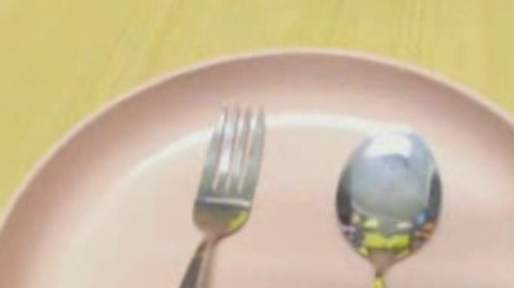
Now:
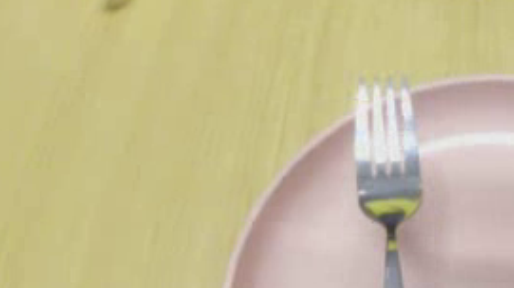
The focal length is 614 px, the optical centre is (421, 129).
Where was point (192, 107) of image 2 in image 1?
[29, 70]
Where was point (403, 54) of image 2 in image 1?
[254, 30]
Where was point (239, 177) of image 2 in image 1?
[53, 143]
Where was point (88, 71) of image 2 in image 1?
out of view
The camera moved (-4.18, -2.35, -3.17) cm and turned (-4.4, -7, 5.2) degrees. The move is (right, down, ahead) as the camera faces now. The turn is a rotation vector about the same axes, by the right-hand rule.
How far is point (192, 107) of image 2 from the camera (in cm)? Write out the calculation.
Same point in image 1: (29, 70)
Lens distortion: too large to triangulate
Estimated depth ≈ 29.8 cm
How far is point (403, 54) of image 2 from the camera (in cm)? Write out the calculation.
Same point in image 1: (254, 30)
Lens distortion: too large to triangulate
Estimated depth ≈ 31.0 cm
